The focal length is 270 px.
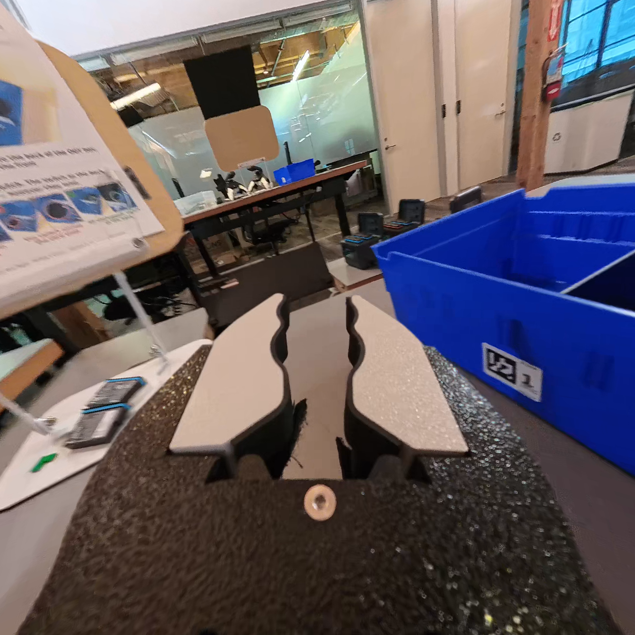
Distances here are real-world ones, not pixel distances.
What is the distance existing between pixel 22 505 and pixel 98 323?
8.986ft

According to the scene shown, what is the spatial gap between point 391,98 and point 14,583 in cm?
467.0

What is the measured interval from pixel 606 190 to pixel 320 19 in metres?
4.32

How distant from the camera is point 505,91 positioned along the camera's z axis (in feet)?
12.72

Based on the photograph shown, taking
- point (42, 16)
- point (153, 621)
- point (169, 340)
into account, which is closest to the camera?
point (153, 621)

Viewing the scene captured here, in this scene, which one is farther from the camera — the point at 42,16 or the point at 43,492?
the point at 42,16

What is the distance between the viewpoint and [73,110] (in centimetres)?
28.4

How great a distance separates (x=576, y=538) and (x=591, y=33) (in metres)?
6.20

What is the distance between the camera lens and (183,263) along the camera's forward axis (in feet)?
5.34

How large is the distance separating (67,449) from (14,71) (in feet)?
1.24

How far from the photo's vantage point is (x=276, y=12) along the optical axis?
2833 millimetres

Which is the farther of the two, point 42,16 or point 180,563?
point 42,16

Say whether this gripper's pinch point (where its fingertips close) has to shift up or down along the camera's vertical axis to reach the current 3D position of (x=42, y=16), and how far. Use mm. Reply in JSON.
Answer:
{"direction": "up", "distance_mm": 2684}

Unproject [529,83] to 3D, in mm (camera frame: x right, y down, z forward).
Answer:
(2098, -2324, 2642)

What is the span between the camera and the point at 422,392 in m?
0.08

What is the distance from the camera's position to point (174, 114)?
2.97m

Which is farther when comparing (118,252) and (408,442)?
(118,252)

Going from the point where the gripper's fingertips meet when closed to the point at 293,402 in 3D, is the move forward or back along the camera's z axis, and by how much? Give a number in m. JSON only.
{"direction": "forward", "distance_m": 0.115}

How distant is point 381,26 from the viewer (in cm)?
316.5

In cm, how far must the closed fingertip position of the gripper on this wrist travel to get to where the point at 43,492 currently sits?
31.7

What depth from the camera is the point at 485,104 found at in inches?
152.09

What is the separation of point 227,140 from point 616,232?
5.074 feet

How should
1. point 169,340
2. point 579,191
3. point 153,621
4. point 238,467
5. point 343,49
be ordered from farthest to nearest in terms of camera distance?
point 343,49
point 169,340
point 579,191
point 238,467
point 153,621

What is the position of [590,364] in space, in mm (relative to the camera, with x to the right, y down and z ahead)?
(134, 23, 131)

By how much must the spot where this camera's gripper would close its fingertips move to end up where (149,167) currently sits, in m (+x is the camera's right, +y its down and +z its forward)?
(-0.209, -0.177, 0.187)

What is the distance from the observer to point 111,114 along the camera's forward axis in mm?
310

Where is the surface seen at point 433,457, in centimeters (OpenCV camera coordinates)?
(2.7, 3.2, 6.2)
